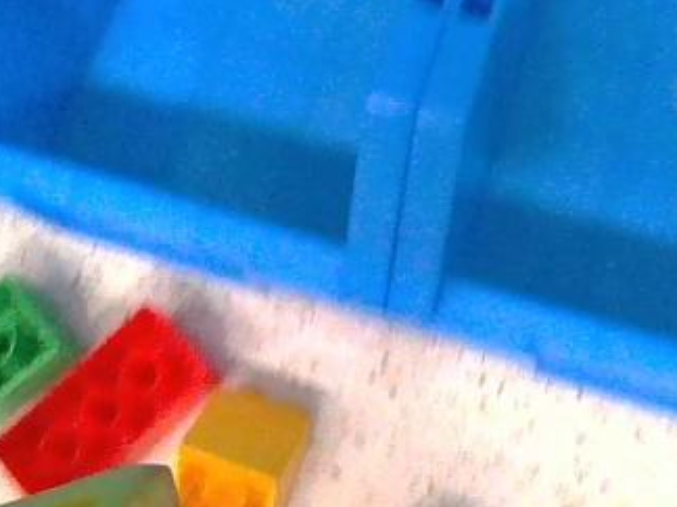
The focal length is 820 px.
Estimate the width of the red lego at (136,387): is it below 2 in?
=> yes
To sit in the horizontal centre of the image, should the red lego at (136,387) move right or left?
=> right
